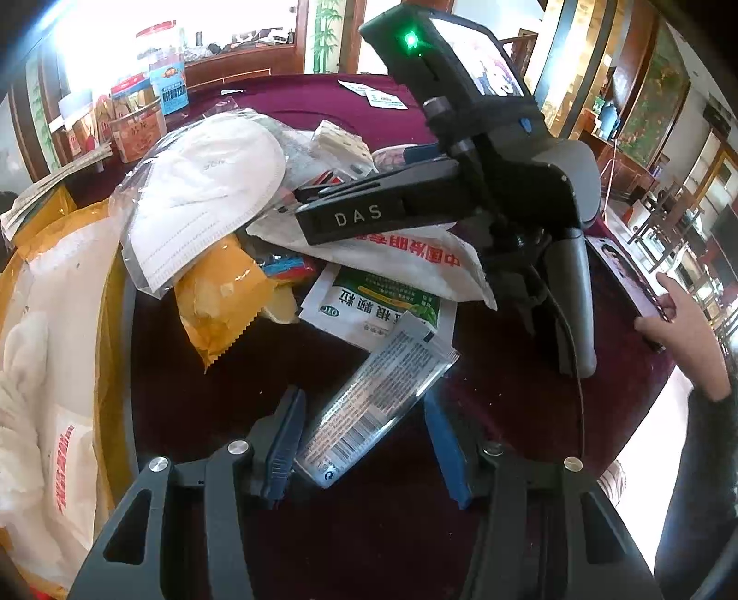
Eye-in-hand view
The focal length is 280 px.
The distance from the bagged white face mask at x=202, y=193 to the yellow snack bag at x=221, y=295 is 6.4 cm.
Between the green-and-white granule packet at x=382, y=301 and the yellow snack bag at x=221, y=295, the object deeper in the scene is the green-and-white granule packet.
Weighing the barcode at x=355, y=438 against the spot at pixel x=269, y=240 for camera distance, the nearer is the barcode at x=355, y=438.
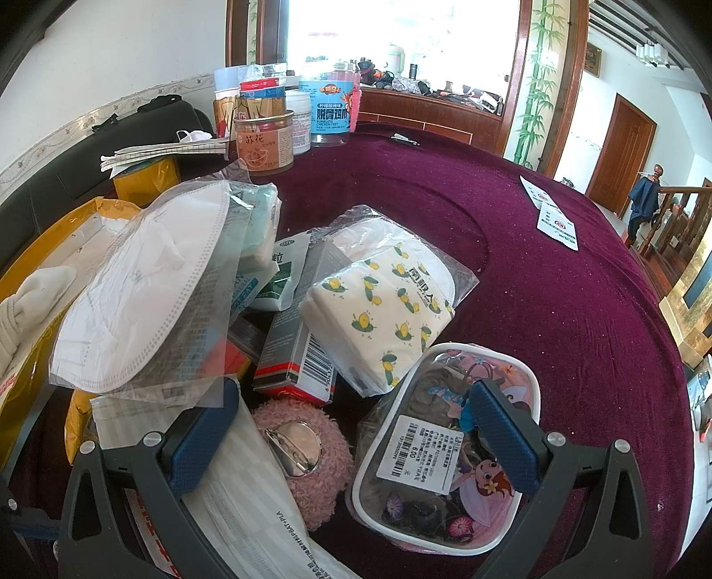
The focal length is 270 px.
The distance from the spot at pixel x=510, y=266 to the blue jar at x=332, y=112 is 37.6 cm.
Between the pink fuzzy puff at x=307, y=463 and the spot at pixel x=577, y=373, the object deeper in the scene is the spot at pixel x=577, y=373.
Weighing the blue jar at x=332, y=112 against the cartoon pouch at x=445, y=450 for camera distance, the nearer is the cartoon pouch.
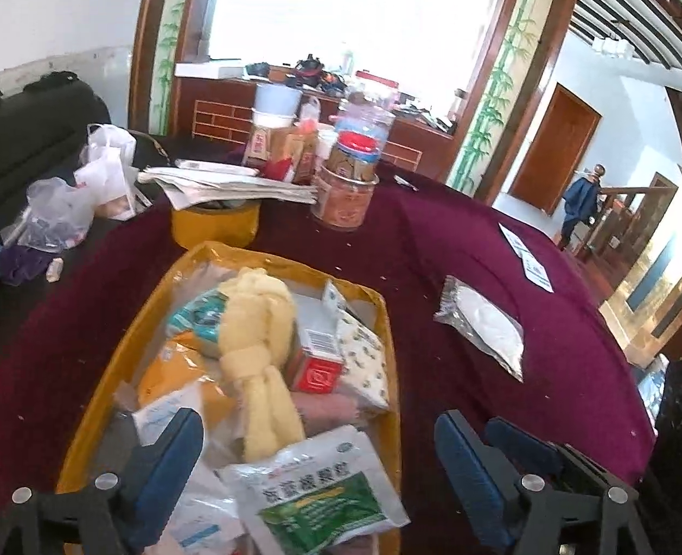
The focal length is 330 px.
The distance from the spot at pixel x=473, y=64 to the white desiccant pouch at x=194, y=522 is 164.1 cm.
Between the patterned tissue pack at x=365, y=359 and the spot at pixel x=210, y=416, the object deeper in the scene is the patterned tissue pack at x=365, y=359.
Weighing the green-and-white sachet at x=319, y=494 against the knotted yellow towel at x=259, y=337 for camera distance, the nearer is the green-and-white sachet.
